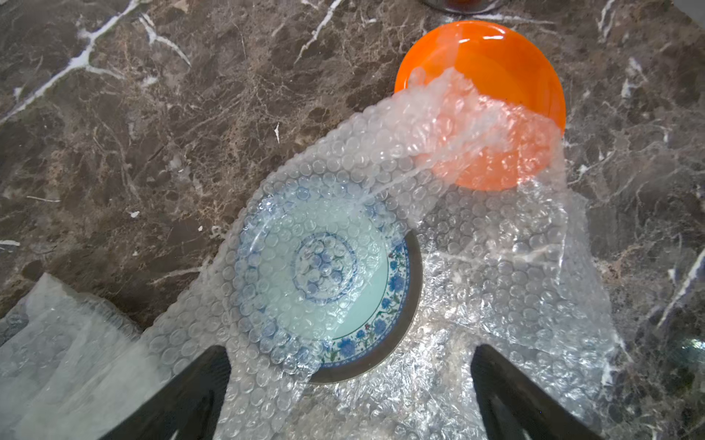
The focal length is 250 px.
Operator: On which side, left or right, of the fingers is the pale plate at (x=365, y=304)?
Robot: right
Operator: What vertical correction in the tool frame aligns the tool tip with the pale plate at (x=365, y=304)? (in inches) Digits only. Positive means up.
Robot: -2.4
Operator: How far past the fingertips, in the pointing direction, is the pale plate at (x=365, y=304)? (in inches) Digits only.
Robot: 3.5
